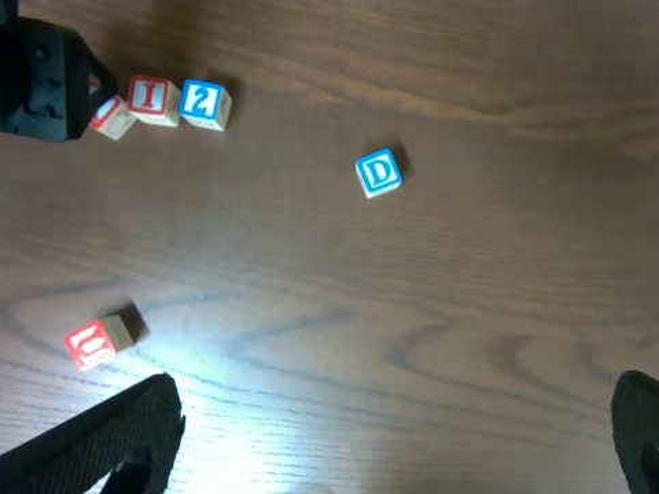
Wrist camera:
<question>How far should the fingers shift up or down, in the wrist frame, to be in line with the block at <206, 102>? Roughly is fine. Say it as you would aloud.</question>
<answer>Up by twenty-eight millimetres</answer>
<question>Side of the block at <206, 102> with respect to the end effector: left or right?</question>
<answer>Left</answer>
<question>Teleop check — nudging the hand 230 millimetres forward, would it still be short of the block at <206, 102>?</question>
<answer>Yes</answer>
